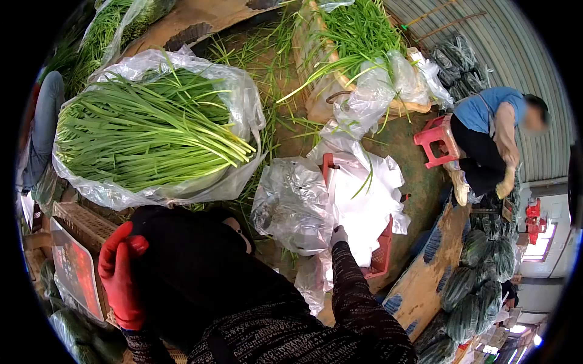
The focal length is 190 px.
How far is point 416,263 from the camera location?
0.750 metres

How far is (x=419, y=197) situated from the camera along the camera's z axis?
947 millimetres

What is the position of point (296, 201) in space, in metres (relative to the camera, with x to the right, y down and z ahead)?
(-0.004, 0.051, 0.623)

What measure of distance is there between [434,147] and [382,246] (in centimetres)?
85.3

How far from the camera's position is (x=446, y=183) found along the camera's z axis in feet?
3.497

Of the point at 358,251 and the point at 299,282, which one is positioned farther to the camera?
the point at 358,251

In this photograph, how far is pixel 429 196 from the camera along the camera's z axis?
98.9cm

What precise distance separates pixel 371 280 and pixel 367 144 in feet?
2.201

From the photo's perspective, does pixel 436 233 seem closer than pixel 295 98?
No

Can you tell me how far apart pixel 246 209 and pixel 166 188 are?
1.291 ft

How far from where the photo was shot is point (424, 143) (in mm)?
895

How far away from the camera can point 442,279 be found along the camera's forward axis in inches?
33.03

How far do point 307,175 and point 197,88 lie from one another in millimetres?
436

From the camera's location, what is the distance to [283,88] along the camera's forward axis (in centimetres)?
74.2

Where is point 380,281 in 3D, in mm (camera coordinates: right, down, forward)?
(430, 493, 805)

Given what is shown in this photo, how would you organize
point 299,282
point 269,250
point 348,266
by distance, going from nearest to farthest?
point 348,266
point 299,282
point 269,250

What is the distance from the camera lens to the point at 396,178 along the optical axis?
26.66 inches

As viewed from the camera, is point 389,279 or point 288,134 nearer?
point 288,134

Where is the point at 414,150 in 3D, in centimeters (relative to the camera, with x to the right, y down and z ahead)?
(70.5, -21.9, 95.3)

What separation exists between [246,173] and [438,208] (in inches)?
50.26

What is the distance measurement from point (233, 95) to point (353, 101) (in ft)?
0.923

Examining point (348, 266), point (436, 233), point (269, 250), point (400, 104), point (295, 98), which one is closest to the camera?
point (348, 266)

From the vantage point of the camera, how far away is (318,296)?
0.574 meters
